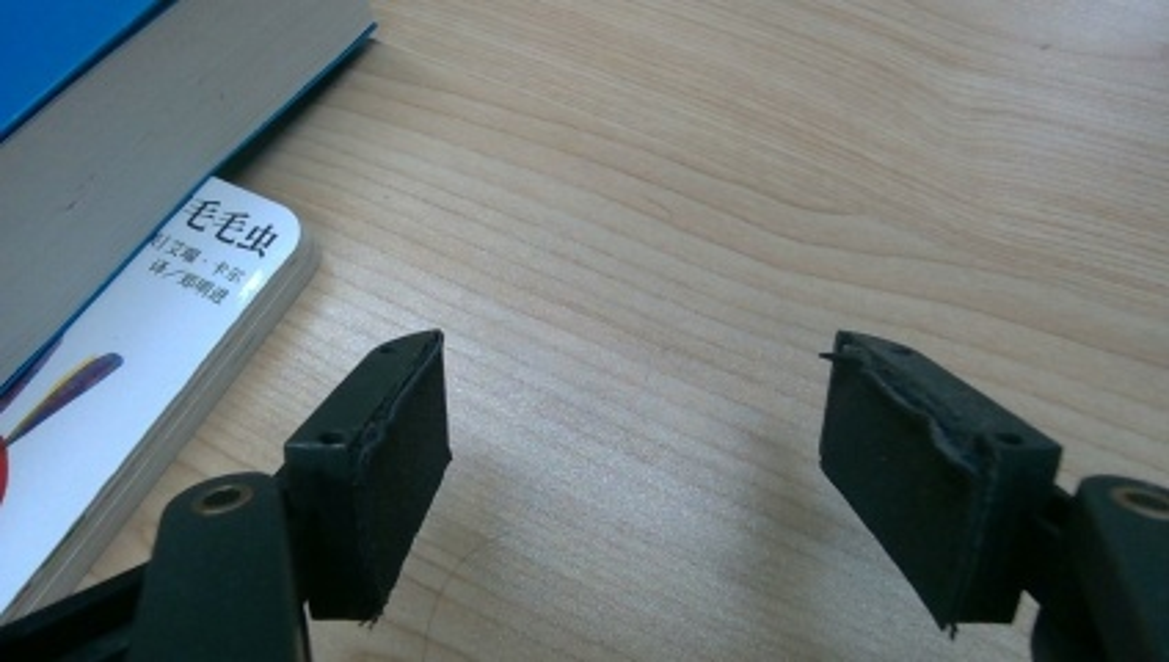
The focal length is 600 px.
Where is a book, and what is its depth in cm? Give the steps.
Pixel: (103, 412)
Endpoints: (54, 345), (181, 443)
Span in the image = sqrt((181 - 54)^2 + (443 - 345)^2) = 160 px
Real span ≈ 3.1 cm
Distance = focal length * real span / span in the image = 600 * 3.1 / 160 = 11.6 cm
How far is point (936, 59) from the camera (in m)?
0.164
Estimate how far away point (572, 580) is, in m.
0.108
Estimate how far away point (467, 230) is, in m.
0.142
